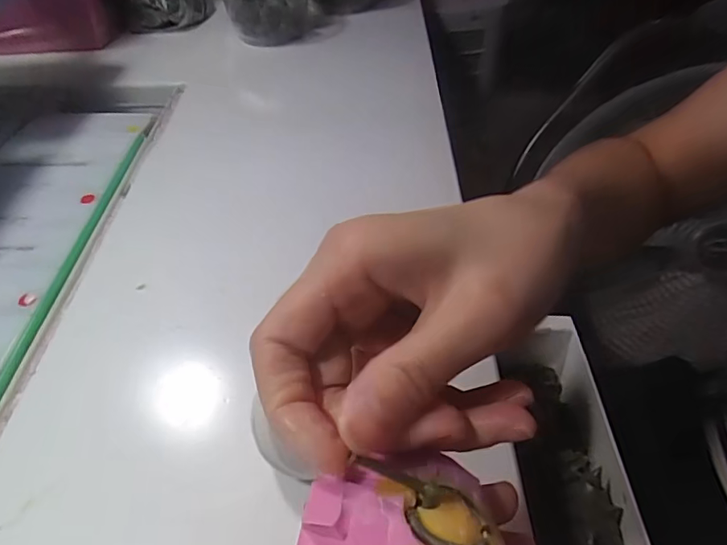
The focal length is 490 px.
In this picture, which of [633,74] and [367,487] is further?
[633,74]

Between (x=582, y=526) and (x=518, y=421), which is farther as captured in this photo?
(x=582, y=526)

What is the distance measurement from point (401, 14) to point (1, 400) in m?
0.598

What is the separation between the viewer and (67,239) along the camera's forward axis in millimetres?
318

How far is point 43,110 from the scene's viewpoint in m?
0.434

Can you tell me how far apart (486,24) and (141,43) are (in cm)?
52.8

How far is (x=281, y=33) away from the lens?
538 millimetres

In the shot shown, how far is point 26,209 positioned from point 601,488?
0.417 meters

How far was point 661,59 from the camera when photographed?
0.795 meters

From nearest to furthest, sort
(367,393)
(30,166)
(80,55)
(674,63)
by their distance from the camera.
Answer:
(367,393) < (30,166) < (80,55) < (674,63)

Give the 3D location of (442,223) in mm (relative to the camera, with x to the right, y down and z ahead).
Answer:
(22, -14, 145)

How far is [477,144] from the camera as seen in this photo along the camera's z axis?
0.971 metres

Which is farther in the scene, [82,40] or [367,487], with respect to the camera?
[82,40]

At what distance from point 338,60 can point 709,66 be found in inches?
23.32

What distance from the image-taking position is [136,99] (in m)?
0.482

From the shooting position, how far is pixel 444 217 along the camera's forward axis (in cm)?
14.7

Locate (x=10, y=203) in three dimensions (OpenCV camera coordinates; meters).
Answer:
(-0.264, -0.051, 0.339)

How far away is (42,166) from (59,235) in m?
0.089

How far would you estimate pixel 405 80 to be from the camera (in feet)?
2.278

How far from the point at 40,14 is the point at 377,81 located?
413 millimetres

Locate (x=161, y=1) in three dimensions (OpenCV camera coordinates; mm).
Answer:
(-239, -319, 547)

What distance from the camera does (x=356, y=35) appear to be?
59.6 cm

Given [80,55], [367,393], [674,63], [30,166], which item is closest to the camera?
[367,393]
